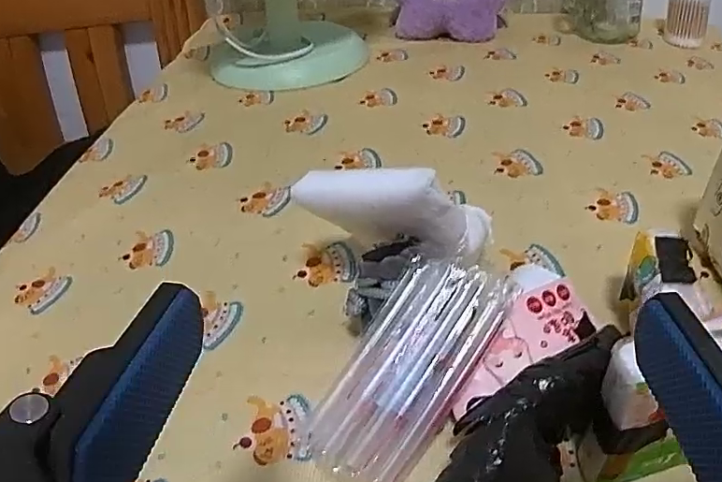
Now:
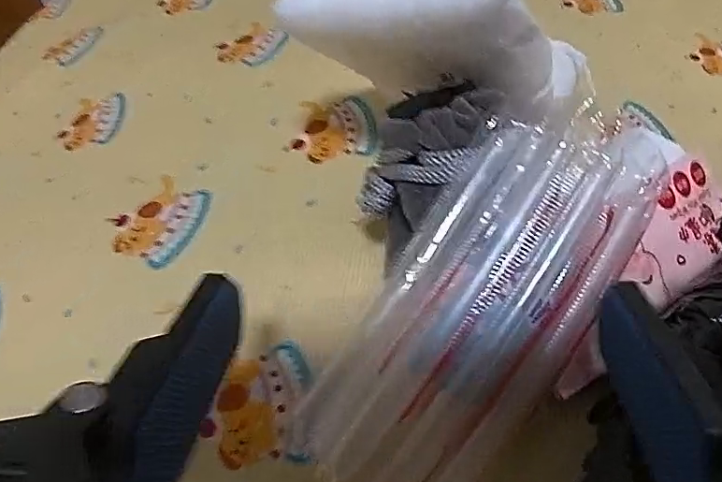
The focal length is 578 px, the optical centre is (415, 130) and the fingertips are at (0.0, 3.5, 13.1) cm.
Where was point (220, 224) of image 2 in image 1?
[250, 323]
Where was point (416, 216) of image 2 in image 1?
[376, 318]
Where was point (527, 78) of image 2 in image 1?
[448, 236]
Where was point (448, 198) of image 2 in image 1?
[387, 307]
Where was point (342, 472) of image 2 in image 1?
[326, 464]
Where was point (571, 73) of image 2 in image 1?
[481, 230]
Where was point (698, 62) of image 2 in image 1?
[594, 211]
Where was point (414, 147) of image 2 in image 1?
[378, 278]
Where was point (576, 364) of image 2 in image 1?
[469, 402]
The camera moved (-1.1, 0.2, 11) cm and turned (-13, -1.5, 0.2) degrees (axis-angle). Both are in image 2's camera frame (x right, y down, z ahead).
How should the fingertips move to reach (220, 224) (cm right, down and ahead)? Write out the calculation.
In image 1: (250, 323)
Lens distortion: too large to triangulate
Depth: about 19.3 cm
Right of the camera: about -6.9 cm
Down from the camera: about 3.3 cm
From the fingertips = (right, down, depth) - fingertips = (-6.9, 3.3, 19.3) - (0.0, 3.5, 13.1) = (-6.9, -0.2, 6.2) cm
Between the fingers? no
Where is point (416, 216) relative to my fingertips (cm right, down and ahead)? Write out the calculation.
In image 1: (376, 318)
Lens distortion: too large to triangulate
Depth: about 15.3 cm
Right of the camera = (x - centre x) * depth / focal length = (416 - 415) * 15.3 / 578 = 0.0 cm
Down from the camera = (y - centre y) * depth / focal length = (216 - 130) * 15.3 / 578 = 2.3 cm
From the fingertips = (right, down, depth) - fingertips = (0.0, 2.3, 15.3) - (0.0, 3.5, 13.1) = (0.0, -1.2, 2.2) cm
Between the fingers? no
